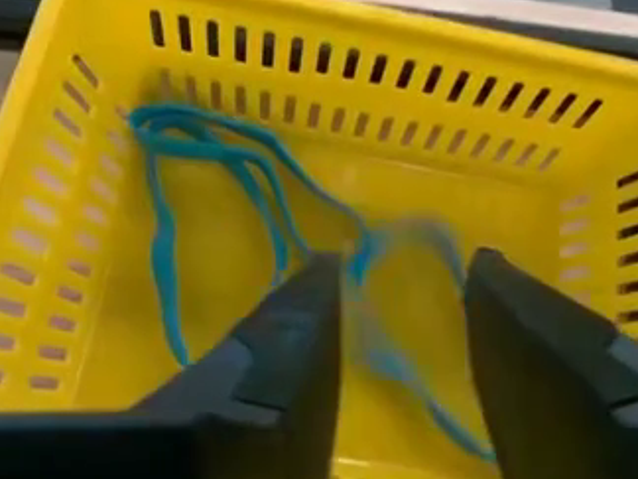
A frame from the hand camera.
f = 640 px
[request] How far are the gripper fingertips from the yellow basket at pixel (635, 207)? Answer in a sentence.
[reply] The distance from the fingertips to the yellow basket at pixel (635, 207) is 81mm.
